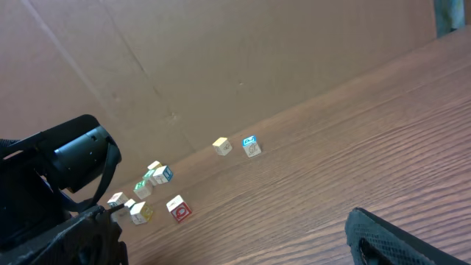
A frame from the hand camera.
Operator: At what distance from the camera does the pale wooden cube at x=141, y=210 appear, in cm?
Robot: around 46.9cm
Operator: What's the minimum gripper opening that fits around the pale wooden cube at x=141, y=210, in cm?
Robot: around 4.1cm
